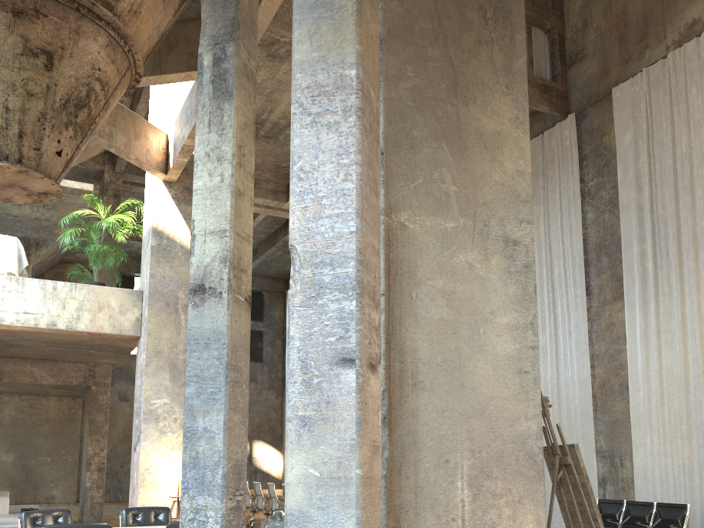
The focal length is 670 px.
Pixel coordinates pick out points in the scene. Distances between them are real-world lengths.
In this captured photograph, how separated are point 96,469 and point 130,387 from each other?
10.2 metres

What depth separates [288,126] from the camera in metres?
16.7

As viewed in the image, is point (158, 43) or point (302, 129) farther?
point (158, 43)

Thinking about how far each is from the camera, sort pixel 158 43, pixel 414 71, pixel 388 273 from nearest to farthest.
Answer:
pixel 388 273 → pixel 414 71 → pixel 158 43

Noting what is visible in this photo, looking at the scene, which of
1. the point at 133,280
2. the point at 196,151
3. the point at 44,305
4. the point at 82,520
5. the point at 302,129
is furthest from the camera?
the point at 133,280

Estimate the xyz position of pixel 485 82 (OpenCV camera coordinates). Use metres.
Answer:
(0.84, -1.13, 4.45)

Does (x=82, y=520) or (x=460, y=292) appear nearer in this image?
(x=460, y=292)

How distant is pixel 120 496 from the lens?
2414 centimetres

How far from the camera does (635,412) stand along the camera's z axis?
11978mm

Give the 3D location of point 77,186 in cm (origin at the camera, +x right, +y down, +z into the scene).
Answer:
(-480, -135, 1203)

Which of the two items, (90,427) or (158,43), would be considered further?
(90,427)

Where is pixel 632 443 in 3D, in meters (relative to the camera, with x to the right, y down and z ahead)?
(5.06, 3.21, 11.90)

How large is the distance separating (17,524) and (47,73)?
418 inches

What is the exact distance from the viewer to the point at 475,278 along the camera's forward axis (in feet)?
13.2

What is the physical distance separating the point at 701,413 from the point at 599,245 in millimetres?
4057

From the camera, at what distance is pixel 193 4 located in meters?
7.78

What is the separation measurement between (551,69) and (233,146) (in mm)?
12476

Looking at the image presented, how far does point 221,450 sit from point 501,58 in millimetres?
3082

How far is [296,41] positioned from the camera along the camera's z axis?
10.4 feet

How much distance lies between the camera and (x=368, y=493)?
2611 millimetres

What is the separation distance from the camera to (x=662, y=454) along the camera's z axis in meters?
11.3

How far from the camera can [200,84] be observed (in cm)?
498

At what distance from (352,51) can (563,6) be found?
1437cm
